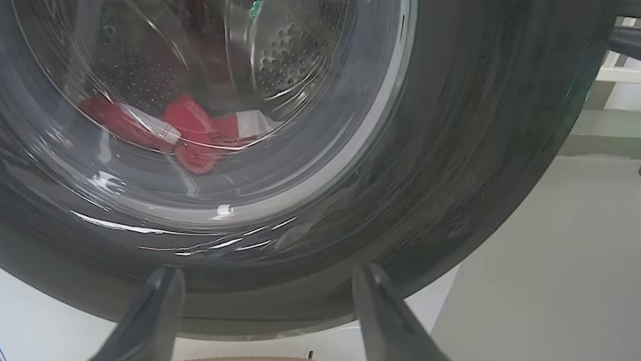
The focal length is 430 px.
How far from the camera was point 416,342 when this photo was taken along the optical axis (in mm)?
78

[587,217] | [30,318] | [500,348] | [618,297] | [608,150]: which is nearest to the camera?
[30,318]

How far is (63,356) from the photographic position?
457mm

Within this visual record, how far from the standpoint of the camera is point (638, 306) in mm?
853

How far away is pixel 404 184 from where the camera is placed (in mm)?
347

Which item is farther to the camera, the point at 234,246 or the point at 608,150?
the point at 608,150

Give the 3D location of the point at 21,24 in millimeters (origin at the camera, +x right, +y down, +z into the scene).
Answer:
(-250, -133, 347)

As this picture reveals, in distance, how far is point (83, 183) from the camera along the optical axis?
36.4 cm

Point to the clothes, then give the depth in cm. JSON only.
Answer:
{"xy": [190, 129], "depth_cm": 45.3}

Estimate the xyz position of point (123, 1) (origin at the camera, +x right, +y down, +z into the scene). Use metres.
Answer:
(-0.172, -0.157, 0.377)

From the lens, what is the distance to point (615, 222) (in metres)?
1.131

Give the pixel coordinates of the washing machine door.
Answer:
[495,120]

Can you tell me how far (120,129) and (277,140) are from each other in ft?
0.541

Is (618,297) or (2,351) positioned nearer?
(2,351)

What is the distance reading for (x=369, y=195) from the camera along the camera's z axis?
0.368 m

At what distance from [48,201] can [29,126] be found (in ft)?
0.219

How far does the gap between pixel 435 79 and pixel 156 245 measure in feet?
0.875

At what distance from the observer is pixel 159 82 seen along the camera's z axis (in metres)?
0.427

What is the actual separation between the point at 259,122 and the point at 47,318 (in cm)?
31.8
